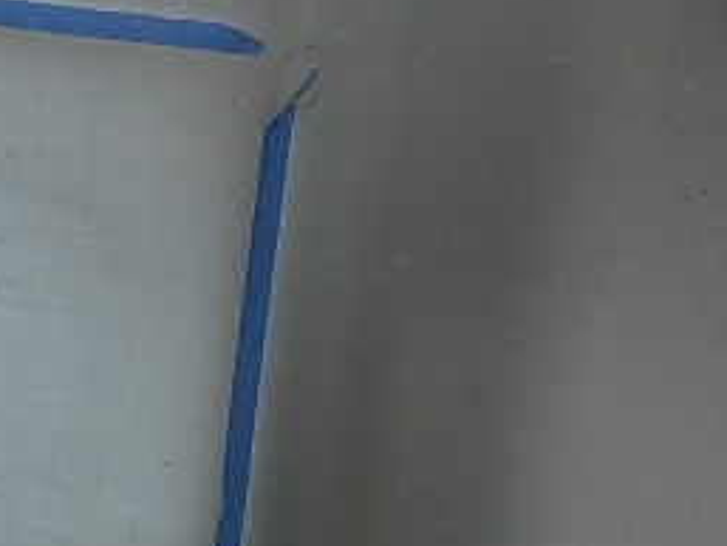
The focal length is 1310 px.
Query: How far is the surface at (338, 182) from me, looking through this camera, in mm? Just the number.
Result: 488
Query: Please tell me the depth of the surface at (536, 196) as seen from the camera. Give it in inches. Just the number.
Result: 19.5
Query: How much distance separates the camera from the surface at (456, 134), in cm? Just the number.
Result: 49.0
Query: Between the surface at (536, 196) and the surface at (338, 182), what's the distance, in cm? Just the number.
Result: 7.4
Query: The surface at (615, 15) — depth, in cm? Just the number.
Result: 49.1
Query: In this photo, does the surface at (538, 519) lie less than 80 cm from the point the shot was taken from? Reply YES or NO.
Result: YES
